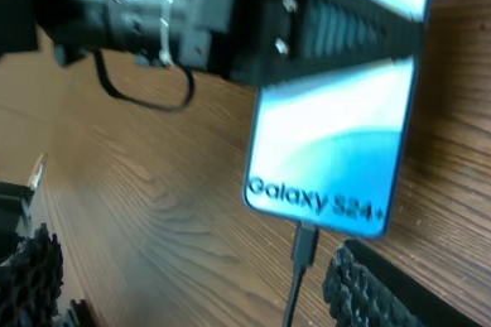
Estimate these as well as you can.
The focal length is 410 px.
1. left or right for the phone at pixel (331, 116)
Right.
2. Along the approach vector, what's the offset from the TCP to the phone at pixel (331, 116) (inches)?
4.6 in.
